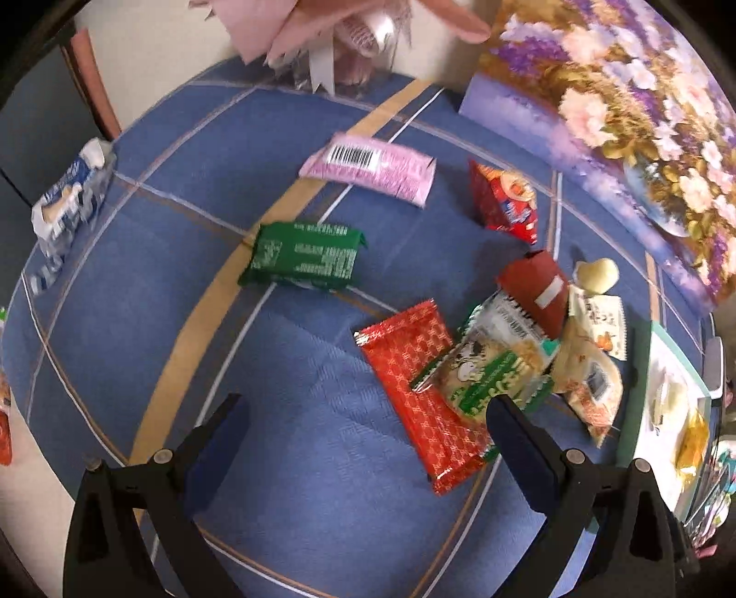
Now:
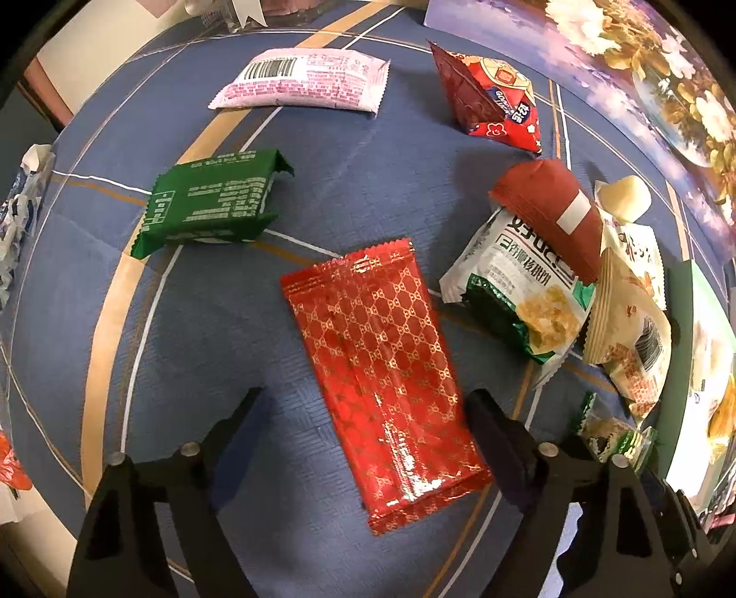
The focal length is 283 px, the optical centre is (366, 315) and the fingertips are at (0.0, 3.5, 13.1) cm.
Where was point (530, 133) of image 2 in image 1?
[528, 230]
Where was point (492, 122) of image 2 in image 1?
[502, 225]
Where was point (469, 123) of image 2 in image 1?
[487, 222]
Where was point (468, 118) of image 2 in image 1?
[486, 219]
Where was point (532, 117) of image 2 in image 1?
[532, 217]
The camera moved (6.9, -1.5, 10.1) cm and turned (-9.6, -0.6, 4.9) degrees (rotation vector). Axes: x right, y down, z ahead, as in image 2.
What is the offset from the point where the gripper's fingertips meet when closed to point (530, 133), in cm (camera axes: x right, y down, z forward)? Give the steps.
Match in image 1: (528, 230)
Lens distortion: too large to triangulate
Depth ≈ 12.3 cm
Right of the camera ≈ 9.9 cm
Down from the camera ≈ -11.0 cm
Offset = (right, down, depth) - fingertips = (9.9, -11.0, 12.3) - (0.0, 3.5, 13.1) = (9.9, -14.5, -0.8) cm
Between the fingers? no
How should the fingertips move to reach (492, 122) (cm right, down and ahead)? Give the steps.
Match in image 1: (502, 225)
Lens distortion: too large to triangulate
Depth ≈ 12.6 cm
Right of the camera ≈ 7.4 cm
Down from the camera ≈ -11.4 cm
Offset = (right, down, depth) - fingertips = (7.4, -11.4, 12.6) - (0.0, 3.5, 13.1) = (7.4, -14.9, -0.5) cm
Between the fingers? no
